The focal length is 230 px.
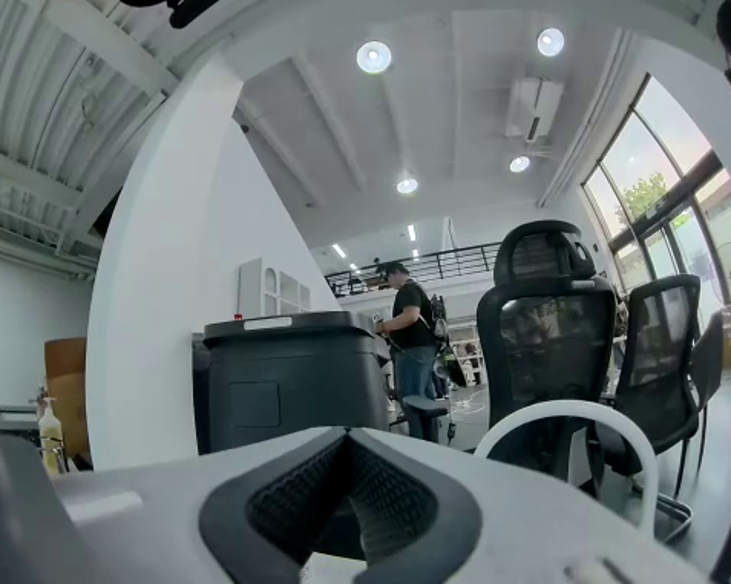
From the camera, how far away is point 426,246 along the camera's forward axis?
232.97 inches

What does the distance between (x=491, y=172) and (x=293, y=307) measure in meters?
5.435

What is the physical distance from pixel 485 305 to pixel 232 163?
8.768 ft

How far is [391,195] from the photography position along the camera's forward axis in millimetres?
5517

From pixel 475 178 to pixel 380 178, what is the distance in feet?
7.545

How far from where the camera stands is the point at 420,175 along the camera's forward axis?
5.219 meters

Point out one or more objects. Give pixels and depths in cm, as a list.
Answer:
- office chair (546, 334): 43.5 cm
- bin (288, 380): 54.3 cm

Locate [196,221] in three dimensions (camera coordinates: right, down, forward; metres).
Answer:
(-0.525, -0.234, 0.617)

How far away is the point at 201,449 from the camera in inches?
19.58

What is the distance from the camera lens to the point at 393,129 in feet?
13.972

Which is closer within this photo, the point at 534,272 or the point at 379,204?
the point at 534,272

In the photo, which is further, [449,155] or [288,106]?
[449,155]

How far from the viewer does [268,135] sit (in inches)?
157.93

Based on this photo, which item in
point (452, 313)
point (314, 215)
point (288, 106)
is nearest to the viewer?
point (288, 106)

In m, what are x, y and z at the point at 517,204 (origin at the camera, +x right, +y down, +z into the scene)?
(3.786, -2.240, 5.139)

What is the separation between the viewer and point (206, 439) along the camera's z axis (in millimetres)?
518

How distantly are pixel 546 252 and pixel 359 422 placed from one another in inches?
24.90

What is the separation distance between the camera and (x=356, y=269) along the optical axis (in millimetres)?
6262
